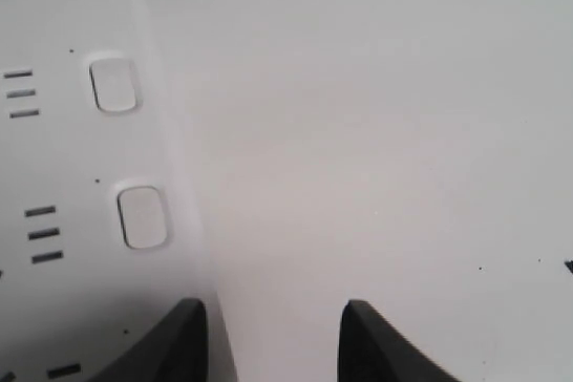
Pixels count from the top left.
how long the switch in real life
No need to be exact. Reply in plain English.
Estimated 2 cm.

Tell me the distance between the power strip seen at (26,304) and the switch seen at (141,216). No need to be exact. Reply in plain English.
Estimated: 4 cm.

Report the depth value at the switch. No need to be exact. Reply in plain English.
Looks like 15 cm.

